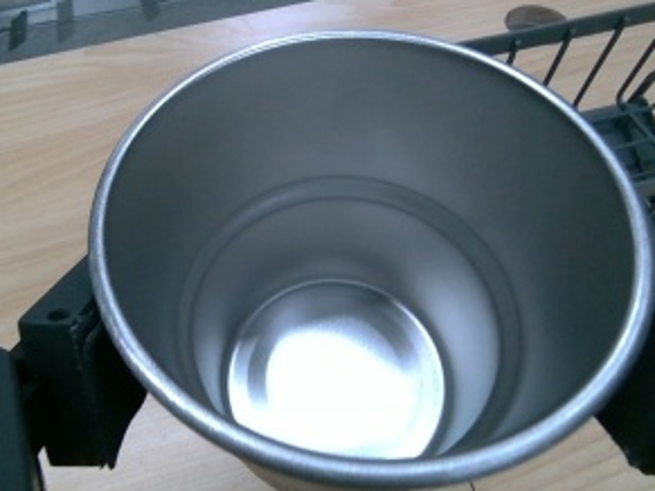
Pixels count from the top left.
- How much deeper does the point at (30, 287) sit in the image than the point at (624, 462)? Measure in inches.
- 1.3 inches
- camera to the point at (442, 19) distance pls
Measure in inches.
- 15.3 inches
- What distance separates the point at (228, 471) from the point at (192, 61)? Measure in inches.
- 11.1 inches
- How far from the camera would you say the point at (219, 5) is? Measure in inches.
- 56.3 inches
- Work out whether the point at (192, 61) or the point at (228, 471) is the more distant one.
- The point at (192, 61)
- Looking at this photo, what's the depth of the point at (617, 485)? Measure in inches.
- 8.7 inches
